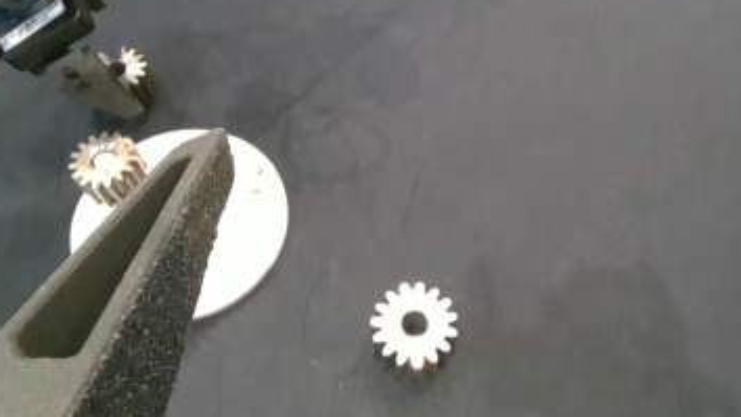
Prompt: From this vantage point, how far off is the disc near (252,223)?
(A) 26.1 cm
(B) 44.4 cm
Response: (B) 44.4 cm

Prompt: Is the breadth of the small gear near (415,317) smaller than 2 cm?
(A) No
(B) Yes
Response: (A) No

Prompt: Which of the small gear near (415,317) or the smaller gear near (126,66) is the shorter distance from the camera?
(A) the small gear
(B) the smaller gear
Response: (A) the small gear

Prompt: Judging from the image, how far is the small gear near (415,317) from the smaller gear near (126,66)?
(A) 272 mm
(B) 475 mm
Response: (A) 272 mm

